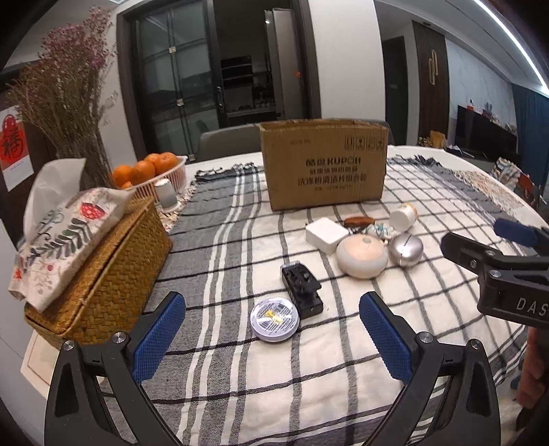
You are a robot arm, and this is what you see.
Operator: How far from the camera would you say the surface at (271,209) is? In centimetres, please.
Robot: 39.2 cm.
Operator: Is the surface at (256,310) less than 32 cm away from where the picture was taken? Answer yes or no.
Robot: Yes.
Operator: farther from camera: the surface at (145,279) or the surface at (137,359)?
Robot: The surface at (145,279).
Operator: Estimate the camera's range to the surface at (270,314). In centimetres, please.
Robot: 20.2 cm.
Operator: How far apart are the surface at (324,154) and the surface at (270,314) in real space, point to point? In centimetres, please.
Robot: 26.4 cm.
